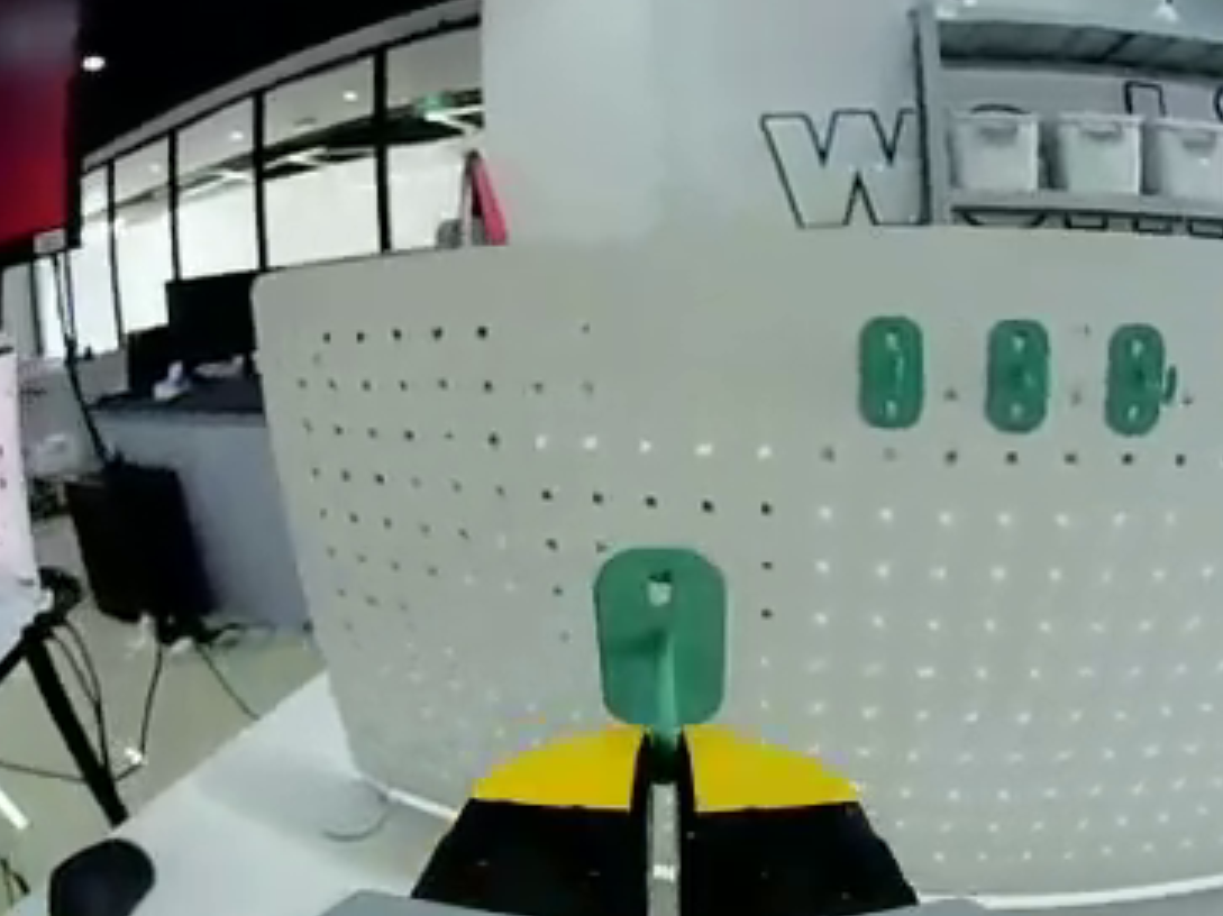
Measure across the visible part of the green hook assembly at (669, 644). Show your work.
Real span ≈ 2.5 cm
Endpoints: (598, 644), (726, 644)
Span in the image = 726 − 598 = 128 px
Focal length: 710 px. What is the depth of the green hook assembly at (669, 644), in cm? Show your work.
Depth = focal length × real span ÷ span in the image = 710 × 2.5 ÷ 128 = 13.9 cm
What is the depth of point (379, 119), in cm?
352.9
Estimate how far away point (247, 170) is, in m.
3.930
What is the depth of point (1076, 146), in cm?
174.4
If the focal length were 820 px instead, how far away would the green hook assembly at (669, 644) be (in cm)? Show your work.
Depth = focal length × real span ÷ span in the image = 820 × 2.5 ÷ 128 = 16.0 cm
